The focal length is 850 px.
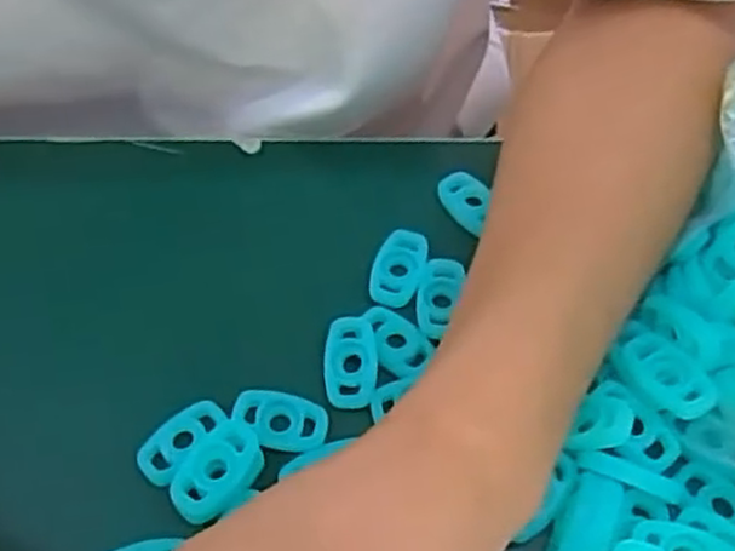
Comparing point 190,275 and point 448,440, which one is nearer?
point 448,440

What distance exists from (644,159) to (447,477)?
134mm

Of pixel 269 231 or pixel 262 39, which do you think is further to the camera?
pixel 269 231

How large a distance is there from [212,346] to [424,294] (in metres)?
0.113

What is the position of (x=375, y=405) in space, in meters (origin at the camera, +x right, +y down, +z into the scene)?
(0.003, 0.044, 0.294)

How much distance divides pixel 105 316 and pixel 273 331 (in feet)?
0.245

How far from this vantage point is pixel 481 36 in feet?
1.361

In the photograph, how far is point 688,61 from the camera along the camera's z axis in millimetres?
299

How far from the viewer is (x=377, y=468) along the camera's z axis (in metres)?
0.220

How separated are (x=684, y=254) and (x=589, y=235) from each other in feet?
0.182

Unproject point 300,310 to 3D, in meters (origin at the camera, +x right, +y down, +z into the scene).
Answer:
(-0.030, 0.016, 0.383)

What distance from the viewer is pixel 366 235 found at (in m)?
0.388

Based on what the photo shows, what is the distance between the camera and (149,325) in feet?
1.244

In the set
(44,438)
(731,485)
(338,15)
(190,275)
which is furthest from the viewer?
(190,275)

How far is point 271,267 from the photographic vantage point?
38.9 cm

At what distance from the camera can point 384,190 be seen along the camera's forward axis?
388 millimetres

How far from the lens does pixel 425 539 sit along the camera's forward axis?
0.209 m

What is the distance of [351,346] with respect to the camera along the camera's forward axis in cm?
30.3

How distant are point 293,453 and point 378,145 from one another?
16.2 centimetres

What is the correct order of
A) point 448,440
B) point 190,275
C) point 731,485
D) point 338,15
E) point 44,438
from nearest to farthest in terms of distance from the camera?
point 448,440
point 731,485
point 338,15
point 44,438
point 190,275

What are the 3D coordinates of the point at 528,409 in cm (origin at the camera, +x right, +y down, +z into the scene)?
(4.4, 3.7, 23.8)

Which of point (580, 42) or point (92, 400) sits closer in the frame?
point (580, 42)

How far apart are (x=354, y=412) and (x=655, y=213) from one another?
121 millimetres
